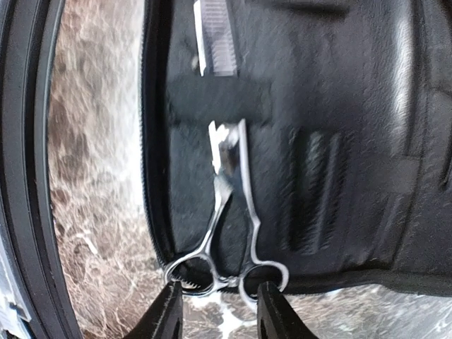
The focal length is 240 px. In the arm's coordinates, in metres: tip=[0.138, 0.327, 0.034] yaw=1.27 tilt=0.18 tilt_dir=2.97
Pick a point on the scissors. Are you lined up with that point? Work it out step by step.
Scissors: at (228, 138)
Spot straight below the gripper: (221, 270)
Error right in the image ≈ 0.003 m
Error up in the image ≈ 0.062 m
Image right, in the arm's axes = (cos(yaw), sin(yaw)) = (cos(1.27), sin(1.27)) = (0.296, 0.955)
Image up, in the arm's axes = (-sin(yaw), cos(yaw)) = (-0.955, 0.296)
Move = error right × image right + error up × image up = 0.003 × (0.296, 0.955) + 0.062 × (-0.955, 0.296) = (-0.058, 0.021) m
Goal = tip + move = (0.138, 0.327) + (-0.058, 0.021) = (0.080, 0.348) m
Length of the move = √((-0.058)² + 0.021²) = 0.062 m
Lined up (within 0.02 m)? 0.062 ≥ 0.02, so no
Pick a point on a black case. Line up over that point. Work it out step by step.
Black case: at (341, 91)
Spot straight below the gripper: (221, 270)
Error right in the image ≈ 0.047 m
Error up in the image ≈ 0.082 m
Image right, in the arm's axes = (cos(yaw), sin(yaw)) = (cos(1.27), sin(1.27)) = (0.296, 0.955)
Image up, in the arm's axes = (-sin(yaw), cos(yaw)) = (-0.955, 0.296)
Move = error right × image right + error up × image up = 0.047 × (0.296, 0.955) + 0.082 × (-0.955, 0.296) = (-0.064, 0.069) m
Goal = tip + move = (0.138, 0.327) + (-0.064, 0.069) = (0.074, 0.396) m
Length of the move = √((-0.064)² + 0.069²) = 0.094 m
Lined up to begin with (within 0.02 m)? 0.094 ≥ 0.02, so no
